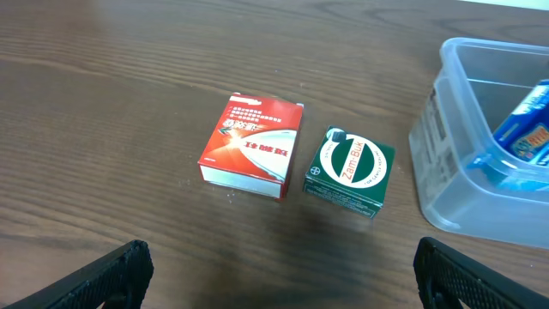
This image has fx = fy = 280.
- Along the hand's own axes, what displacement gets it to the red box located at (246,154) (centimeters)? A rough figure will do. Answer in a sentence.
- The fingertips will meet the red box located at (246,154) after a gripper-frame move of 2 centimeters left, 3 centimeters down and 13 centimeters forward.
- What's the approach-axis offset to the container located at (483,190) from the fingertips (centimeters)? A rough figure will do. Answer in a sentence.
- Projected onto the approach axis, the distance from the fingertips to the container located at (483,190) comes to 6 centimeters.
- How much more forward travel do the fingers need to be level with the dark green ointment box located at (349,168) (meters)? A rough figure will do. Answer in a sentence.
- For the fingertips to be even with the dark green ointment box located at (349,168), the arm must advance 0.13 meters.
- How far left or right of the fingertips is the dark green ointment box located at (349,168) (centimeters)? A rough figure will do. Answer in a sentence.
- The lateral offset of the dark green ointment box located at (349,168) from the gripper fingertips is 6 centimeters right.
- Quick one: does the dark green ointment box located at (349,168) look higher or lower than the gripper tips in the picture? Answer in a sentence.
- The dark green ointment box located at (349,168) is higher in the picture.
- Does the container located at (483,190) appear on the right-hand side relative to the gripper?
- Yes.
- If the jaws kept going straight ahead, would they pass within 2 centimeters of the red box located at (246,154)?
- No.
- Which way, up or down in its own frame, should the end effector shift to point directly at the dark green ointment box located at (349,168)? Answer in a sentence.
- In the gripper's frame, the vertical direction toward the dark green ointment box located at (349,168) is down.
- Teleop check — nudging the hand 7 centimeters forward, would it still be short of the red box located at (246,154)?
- Yes.
